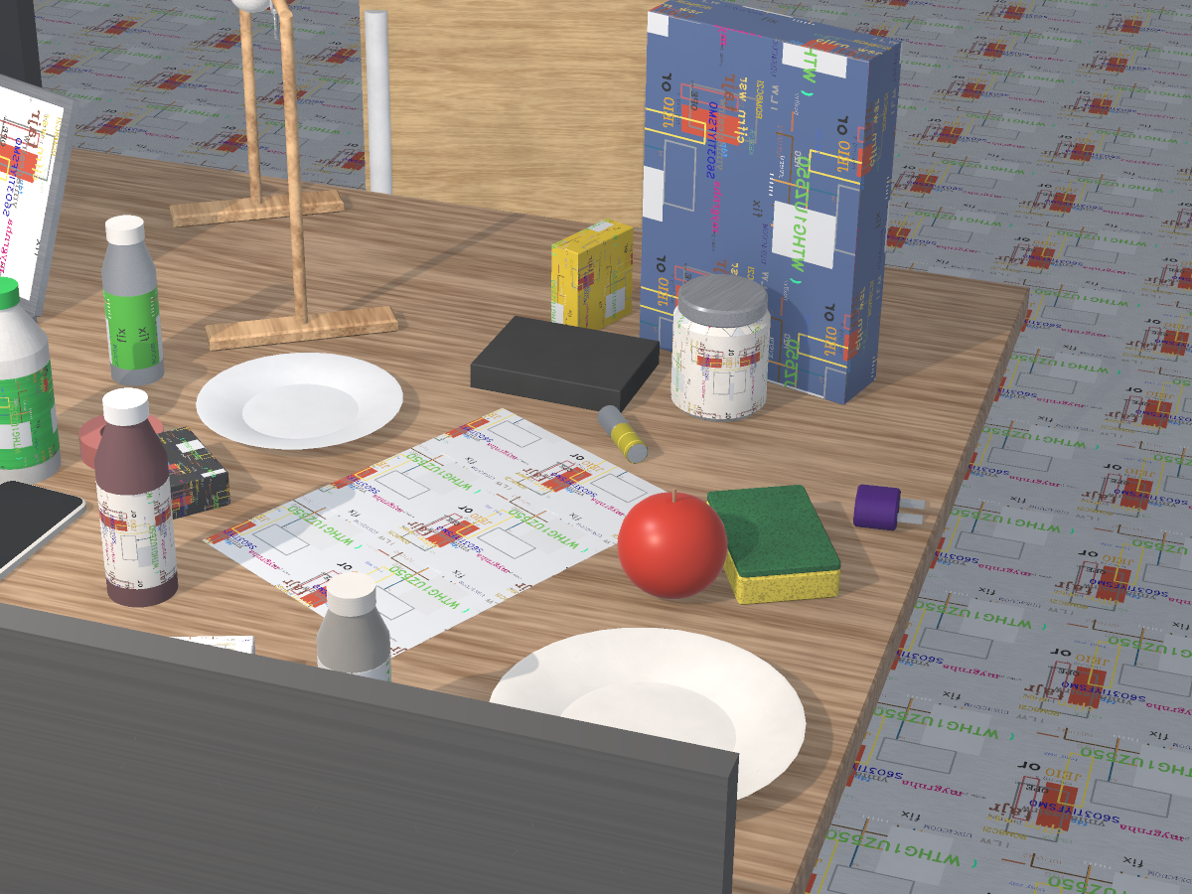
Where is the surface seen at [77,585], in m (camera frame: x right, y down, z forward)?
(-0.365, 0.098, 1.680)

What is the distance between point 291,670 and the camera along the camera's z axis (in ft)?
3.831

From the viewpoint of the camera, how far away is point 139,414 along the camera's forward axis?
1598 mm

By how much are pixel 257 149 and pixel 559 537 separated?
25.46 inches

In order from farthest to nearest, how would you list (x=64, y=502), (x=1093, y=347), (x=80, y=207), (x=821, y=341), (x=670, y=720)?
(x=1093, y=347) > (x=80, y=207) > (x=821, y=341) > (x=64, y=502) > (x=670, y=720)

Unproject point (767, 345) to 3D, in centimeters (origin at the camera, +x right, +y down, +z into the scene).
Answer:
(13.6, -8.1, 189.2)

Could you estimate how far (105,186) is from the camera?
2.301 meters

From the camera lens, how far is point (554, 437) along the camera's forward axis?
1.877m

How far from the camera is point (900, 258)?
4.265 metres

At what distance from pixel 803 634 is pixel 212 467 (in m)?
0.461

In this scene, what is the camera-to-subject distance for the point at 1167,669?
3.146 m

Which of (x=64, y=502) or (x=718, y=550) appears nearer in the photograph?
(x=718, y=550)

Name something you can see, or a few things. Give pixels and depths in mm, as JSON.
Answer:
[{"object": "jar", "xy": [720, 348], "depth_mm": 1864}, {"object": "box", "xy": [593, 275], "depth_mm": 2010}]

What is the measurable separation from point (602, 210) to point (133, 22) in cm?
257.9

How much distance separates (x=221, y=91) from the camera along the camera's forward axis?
16.206 ft

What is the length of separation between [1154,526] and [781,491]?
6.045ft

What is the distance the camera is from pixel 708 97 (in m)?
1.883

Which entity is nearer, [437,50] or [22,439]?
[22,439]
